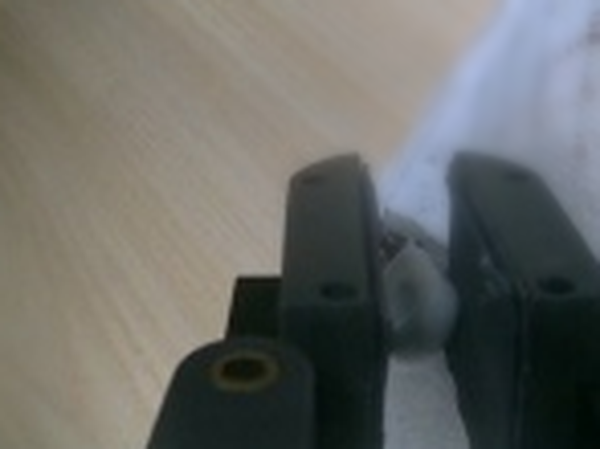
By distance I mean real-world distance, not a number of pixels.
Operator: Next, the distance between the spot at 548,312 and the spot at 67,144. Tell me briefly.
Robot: Just about 14.0cm.
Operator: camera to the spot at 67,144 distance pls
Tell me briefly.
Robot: The spot at 67,144 sits about 19.0cm away.
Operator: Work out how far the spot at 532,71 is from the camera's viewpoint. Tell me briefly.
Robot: It's about 12.5cm away.
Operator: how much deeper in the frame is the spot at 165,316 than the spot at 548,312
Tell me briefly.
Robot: That's about 9.0cm.
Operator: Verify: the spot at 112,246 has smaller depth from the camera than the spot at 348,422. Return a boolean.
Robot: False
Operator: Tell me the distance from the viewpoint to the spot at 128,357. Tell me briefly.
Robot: That's 16.6cm.
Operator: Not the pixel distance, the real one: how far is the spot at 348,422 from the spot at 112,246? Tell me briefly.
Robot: Somewhere around 10.8cm.
